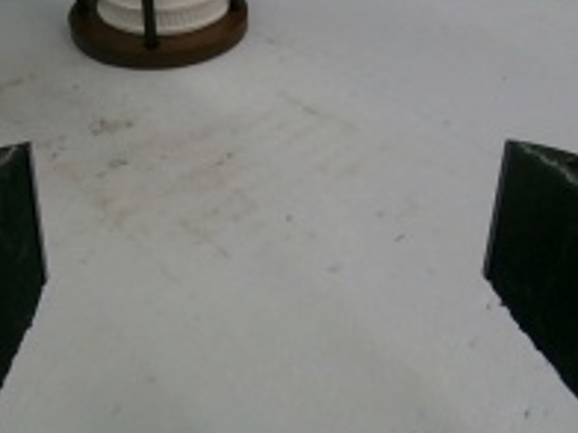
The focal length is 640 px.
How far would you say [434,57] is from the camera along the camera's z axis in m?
0.37

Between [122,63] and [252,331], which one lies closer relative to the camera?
[252,331]

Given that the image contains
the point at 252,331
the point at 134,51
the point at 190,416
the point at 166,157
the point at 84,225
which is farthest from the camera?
the point at 134,51

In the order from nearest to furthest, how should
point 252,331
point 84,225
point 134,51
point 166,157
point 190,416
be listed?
point 190,416 → point 252,331 → point 84,225 → point 166,157 → point 134,51

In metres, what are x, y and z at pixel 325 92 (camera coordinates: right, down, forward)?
(0.018, -0.064, 0.338)

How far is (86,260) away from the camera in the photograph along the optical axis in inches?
9.42

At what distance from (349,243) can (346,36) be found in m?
0.17

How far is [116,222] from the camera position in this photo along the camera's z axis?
0.26m

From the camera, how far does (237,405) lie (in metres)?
0.20

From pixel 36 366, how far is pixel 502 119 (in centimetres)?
24.4

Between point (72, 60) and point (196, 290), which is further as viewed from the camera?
point (72, 60)

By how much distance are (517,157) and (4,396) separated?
0.17 metres

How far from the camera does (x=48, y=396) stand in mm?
195

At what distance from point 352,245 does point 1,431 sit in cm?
14.2

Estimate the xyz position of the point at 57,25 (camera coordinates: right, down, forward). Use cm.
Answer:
(-14.3, -11.9, 38.2)

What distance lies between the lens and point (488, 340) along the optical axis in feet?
0.74

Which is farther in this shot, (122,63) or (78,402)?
(122,63)

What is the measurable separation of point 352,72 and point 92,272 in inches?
7.44

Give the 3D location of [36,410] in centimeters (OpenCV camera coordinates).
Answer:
(-7.8, 6.1, 19.2)

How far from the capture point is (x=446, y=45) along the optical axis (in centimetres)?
38.2

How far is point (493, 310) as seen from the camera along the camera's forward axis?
0.23 m

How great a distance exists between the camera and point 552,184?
100mm
